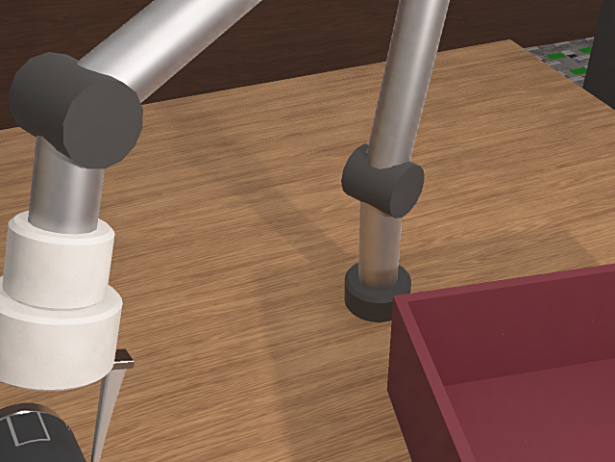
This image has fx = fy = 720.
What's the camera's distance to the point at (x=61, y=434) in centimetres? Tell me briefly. 49.8 cm from the camera.
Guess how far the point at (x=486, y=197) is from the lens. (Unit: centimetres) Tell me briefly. 91.5 cm from the camera.
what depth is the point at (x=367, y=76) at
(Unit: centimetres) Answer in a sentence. It's roughly 119.9 cm from the lens.
